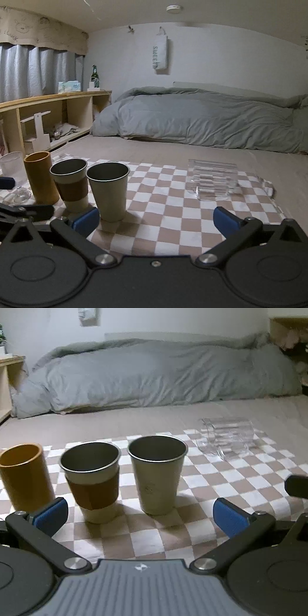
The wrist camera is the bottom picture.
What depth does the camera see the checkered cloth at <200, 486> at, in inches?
15.2in

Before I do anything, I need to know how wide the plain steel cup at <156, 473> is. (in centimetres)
6.7cm

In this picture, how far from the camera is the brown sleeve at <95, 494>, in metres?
0.278m

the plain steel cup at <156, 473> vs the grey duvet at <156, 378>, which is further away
the grey duvet

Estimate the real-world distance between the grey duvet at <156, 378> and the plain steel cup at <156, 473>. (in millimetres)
958mm

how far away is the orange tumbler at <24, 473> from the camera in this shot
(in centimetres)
24.8cm

